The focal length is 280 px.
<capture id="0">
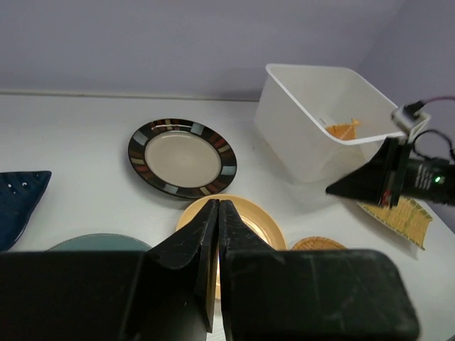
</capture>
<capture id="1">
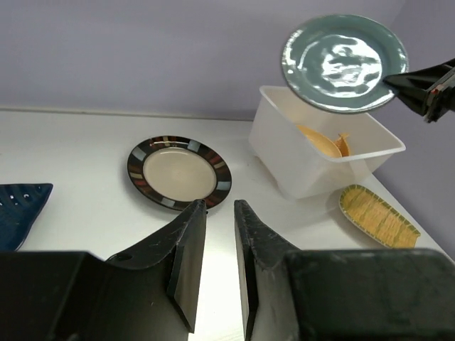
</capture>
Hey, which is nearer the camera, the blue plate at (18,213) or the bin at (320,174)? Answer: The blue plate.
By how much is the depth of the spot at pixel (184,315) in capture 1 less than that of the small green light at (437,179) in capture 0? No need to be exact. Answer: 10in.
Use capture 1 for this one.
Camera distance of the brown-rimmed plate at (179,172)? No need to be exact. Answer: 24in.
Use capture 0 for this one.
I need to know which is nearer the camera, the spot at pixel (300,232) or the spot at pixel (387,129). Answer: The spot at pixel (300,232).
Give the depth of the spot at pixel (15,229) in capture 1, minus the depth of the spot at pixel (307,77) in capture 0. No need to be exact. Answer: -13in.
